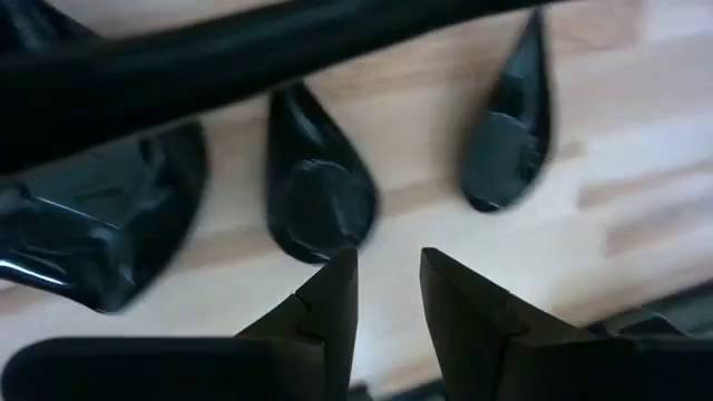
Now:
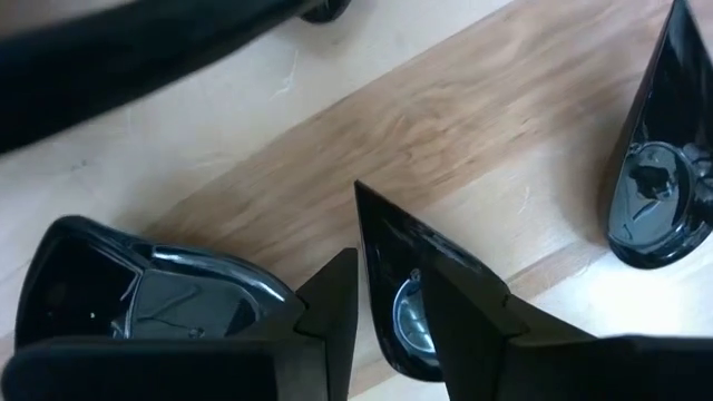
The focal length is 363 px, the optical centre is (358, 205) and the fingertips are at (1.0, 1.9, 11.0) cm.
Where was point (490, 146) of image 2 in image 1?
[397, 72]
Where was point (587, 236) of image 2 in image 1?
[446, 176]
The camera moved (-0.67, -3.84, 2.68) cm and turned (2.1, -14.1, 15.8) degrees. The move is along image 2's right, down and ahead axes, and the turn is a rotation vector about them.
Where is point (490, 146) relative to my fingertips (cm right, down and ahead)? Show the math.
In image 1: (397, 72)
Lens distortion: small
Corrected for the turn = (397, 72) rotated by (-2.1, 14.1, -15.8) degrees = (451, 63)
Shift in y = 63 - 146 = -83 px
Pixels from centre = 63 - 205 = -142 px
Depth = (focal length * move down - pixels from centre * move ahead) / shift = (363 * (-3.84) - (-142) * 2.68) / (-83) = (-1393.92 - (-380.56)) / (-83) = -1013.36 / (-83) = 12.2 cm
Right of the camera = (x - centre x) * depth / focal length = (490 - 358) * 12.2 / 363 = 4.4 cm
Down from the camera = (y - centre y) * depth / focal length = (146 - 205) * 12.2 / 363 = -2.0 cm
Offset = (right, down, depth) - fingertips = (4.4, -2.0, 12.2) - (1.0, 1.9, 11.0) = (3.4, -3.9, 1.2) cm
Between the fingers? no
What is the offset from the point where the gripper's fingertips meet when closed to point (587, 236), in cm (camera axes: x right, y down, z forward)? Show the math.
In image 1: (446, 176)
Lens distortion: small
Corrected for the turn = (446, 176) rotated by (-2.1, 14.1, -15.8) degrees = (536, 149)
Shift in y = 149 - 236 = -87 px
Pixels from centre = 149 - 205 = -56 px
Depth = (focal length * move down - pixels from centre * move ahead) / shift = (363 * (-3.84) - (-56) * 2.68) / (-87) = (-1393.92 - (-150.08)) / (-87) = -1243.84 / (-87) = 14.3 cm
Right of the camera = (x - centre x) * depth / focal length = (587 - 358) * 14.3 / 363 = 9.0 cm
Down from the camera = (y - centre y) * depth / focal length = (236 - 205) * 14.3 / 363 = 1.2 cm
Offset = (right, down, depth) - fingertips = (9.0, 1.2, 14.3) - (1.0, 1.9, 11.0) = (8.0, -0.7, 3.3) cm
Between the fingers? no
